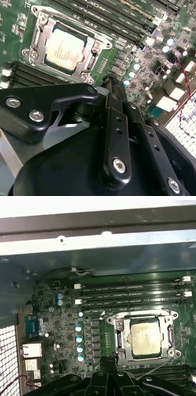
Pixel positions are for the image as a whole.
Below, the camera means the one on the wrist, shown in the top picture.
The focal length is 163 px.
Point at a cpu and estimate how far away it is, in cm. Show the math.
Location: (66, 50)
Edge pixels: (46, 41), (82, 59)
Apparent size = √((82 − 46)² + (59 − 41)²) = 40 px
Real size ≈ 4.9 cm
Depth = focal length × real size / apparent size = 163 × 4.9 / 40 = 20.0 cm
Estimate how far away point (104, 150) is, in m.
0.070
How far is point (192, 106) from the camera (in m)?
0.192
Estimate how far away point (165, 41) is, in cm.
20.1
